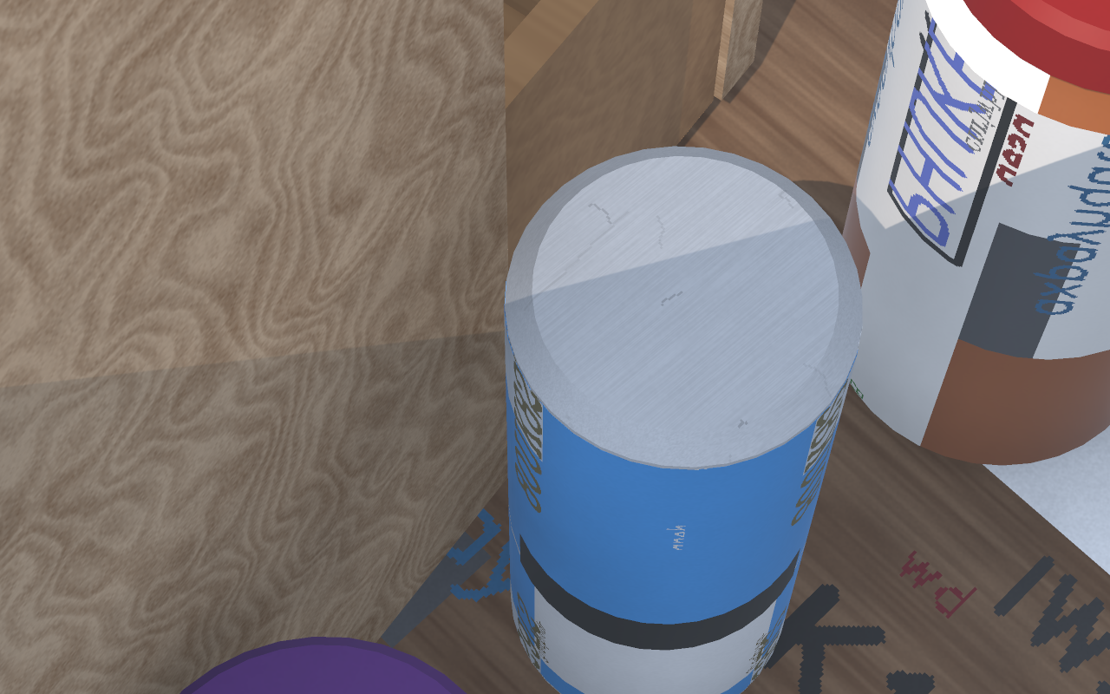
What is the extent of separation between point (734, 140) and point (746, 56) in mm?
20

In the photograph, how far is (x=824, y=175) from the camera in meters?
0.529

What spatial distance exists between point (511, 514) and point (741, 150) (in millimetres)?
130

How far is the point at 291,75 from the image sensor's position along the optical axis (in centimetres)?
30.0

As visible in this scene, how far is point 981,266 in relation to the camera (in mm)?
427

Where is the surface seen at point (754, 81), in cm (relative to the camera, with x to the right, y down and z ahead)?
(4.3, -5.7, 53.9)

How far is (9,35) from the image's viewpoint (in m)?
0.239

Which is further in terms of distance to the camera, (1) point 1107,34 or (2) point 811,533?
(2) point 811,533

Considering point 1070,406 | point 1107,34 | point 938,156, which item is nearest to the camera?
point 1107,34

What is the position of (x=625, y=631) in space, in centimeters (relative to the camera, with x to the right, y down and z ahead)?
(1.2, 4.8, 42.6)

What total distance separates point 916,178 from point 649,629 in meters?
0.088

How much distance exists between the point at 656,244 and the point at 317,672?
0.083 metres

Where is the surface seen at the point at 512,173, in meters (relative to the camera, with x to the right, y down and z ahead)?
(-0.008, -0.030, 0.440)

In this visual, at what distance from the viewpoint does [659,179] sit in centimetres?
37.5

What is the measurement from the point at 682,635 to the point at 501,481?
3.16 inches

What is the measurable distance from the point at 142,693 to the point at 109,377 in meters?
0.092

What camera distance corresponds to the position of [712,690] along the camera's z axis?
46.1cm

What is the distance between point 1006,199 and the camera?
0.405 metres

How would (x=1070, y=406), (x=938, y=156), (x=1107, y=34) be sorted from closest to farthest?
1. (x=1107, y=34)
2. (x=938, y=156)
3. (x=1070, y=406)

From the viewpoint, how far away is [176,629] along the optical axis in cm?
37.9

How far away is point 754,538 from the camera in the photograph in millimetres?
393

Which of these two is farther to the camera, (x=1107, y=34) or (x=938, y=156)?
(x=938, y=156)
